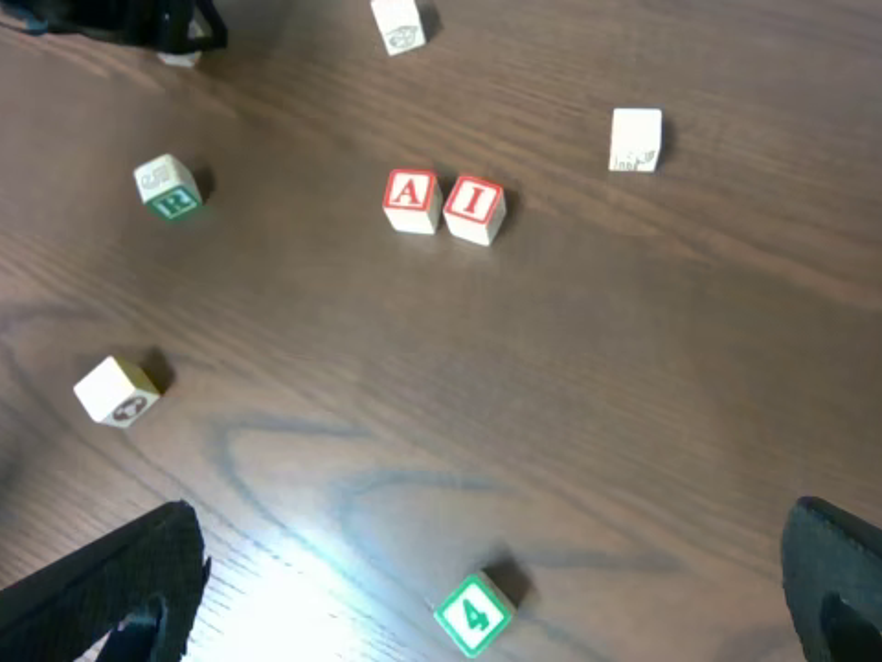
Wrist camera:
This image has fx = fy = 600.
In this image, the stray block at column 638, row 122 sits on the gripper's right.
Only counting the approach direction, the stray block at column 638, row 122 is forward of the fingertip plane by 13 inches.
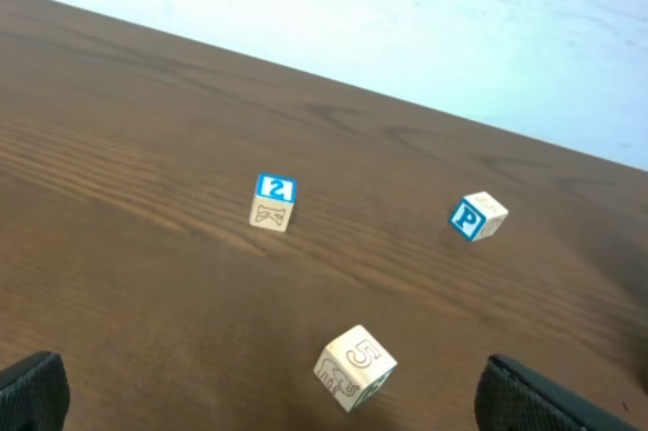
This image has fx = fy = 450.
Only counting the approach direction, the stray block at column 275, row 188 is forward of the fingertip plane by 9 inches.
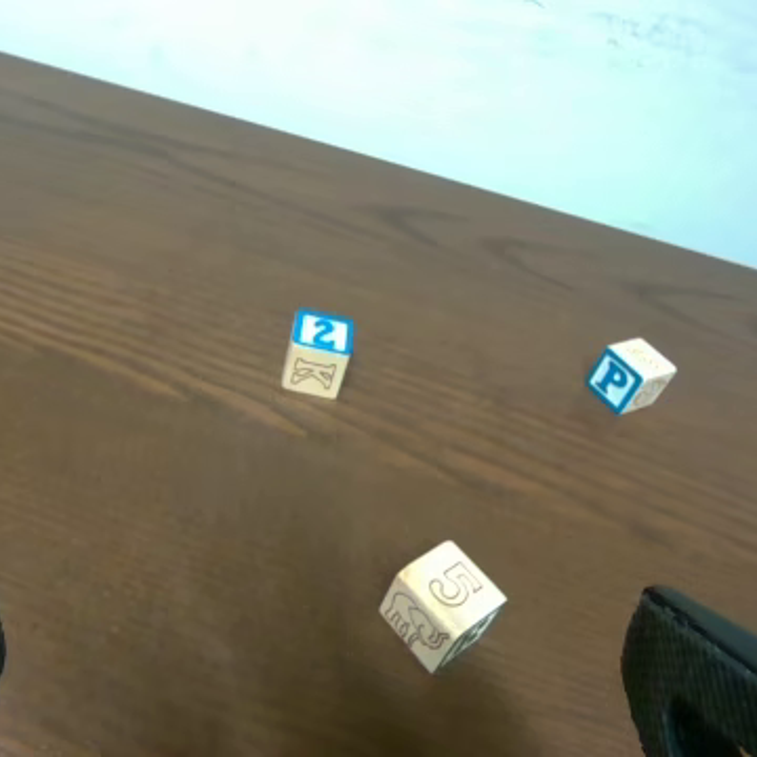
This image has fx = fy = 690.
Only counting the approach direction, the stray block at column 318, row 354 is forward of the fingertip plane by 9 inches.
